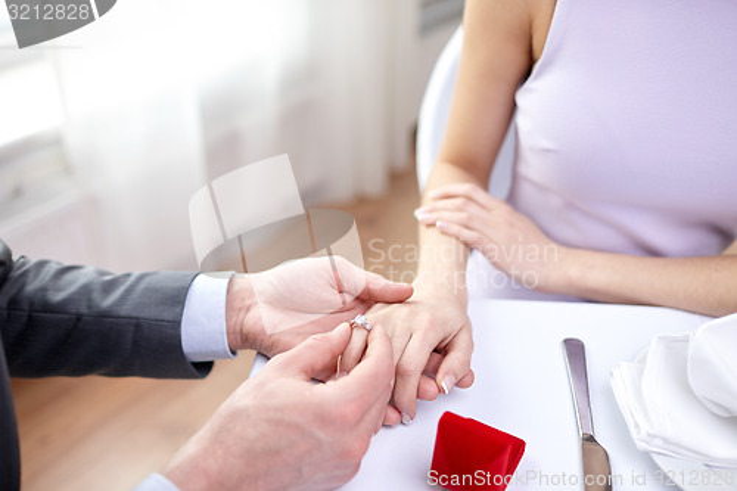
Planning a pinch grasp on the red ring box: how wide is it, in mm? Roughly is fine. -> 51 mm
From the white shirt cuff at (207,319), how far is the red ring box at (473,454), in mm? Roughly is fine. -> 269 mm
Find which of the white shirt cuff at (207,319) and the red ring box lies farther from the camera. -> the white shirt cuff
